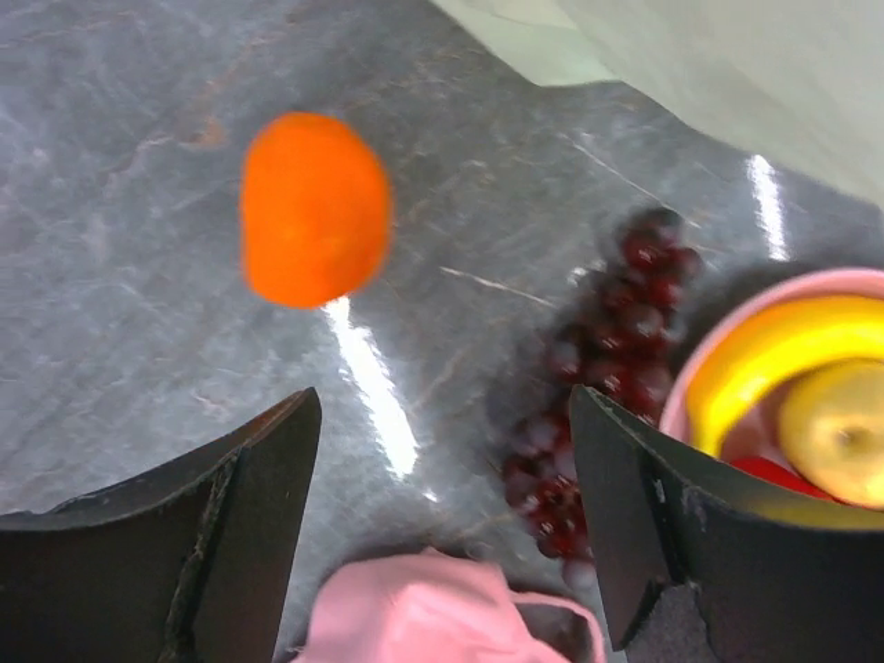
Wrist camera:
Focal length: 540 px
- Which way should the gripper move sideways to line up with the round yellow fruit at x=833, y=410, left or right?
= right
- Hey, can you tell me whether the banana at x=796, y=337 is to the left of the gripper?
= No
